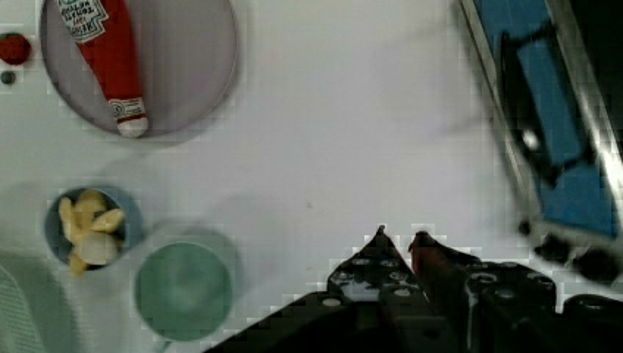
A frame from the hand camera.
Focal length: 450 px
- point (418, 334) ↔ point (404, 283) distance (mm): 39
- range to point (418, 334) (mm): 83
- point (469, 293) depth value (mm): 122
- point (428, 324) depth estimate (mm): 88
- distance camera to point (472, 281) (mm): 124
